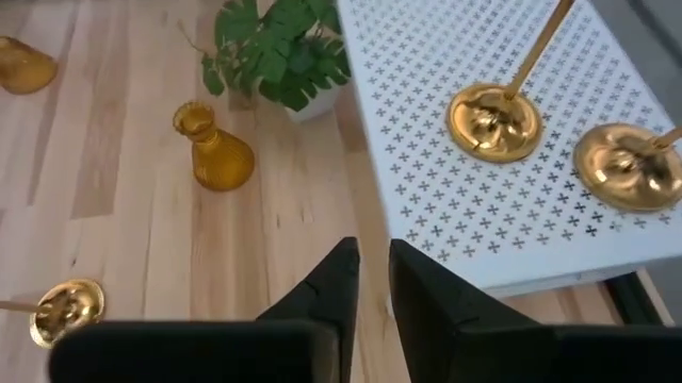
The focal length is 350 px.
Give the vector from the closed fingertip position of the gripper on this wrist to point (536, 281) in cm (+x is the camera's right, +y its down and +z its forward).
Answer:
(10.7, 3.4, 9.9)

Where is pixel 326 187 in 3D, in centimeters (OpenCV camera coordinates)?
(-1.7, -0.7, 38.5)

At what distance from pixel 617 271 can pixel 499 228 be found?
0.08 meters

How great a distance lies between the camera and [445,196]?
22.9 centimetres

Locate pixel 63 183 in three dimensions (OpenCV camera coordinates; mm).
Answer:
(-319, -12, 395)

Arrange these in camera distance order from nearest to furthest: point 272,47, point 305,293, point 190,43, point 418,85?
1. point 305,293
2. point 418,85
3. point 272,47
4. point 190,43

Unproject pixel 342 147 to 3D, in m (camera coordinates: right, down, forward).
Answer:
(0.001, -0.055, 0.406)

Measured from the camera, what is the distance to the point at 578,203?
0.739 ft

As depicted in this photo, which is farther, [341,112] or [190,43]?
[190,43]

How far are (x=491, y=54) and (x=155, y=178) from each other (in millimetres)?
367

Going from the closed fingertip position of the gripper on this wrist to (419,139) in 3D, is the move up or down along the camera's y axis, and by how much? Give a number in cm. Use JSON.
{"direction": "up", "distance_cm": 5.7}

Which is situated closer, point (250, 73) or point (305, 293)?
point (305, 293)

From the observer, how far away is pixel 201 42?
485 millimetres

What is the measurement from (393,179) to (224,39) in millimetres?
252

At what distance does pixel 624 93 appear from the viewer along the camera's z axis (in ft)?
0.85

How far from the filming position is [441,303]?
65mm

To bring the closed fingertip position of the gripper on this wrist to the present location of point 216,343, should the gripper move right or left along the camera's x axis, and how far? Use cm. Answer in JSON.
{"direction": "left", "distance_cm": 2.3}

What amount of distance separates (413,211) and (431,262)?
5.60 inches

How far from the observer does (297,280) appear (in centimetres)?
34.3

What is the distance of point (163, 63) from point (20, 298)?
1.044 ft

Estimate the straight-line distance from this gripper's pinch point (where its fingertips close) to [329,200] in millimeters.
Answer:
270

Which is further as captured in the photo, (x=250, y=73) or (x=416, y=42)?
(x=250, y=73)

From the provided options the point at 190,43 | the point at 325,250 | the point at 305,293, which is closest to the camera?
the point at 305,293

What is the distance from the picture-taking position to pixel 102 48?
485mm

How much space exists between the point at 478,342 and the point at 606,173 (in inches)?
9.14

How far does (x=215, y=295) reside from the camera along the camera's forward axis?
339 millimetres

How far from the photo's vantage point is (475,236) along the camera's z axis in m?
0.22
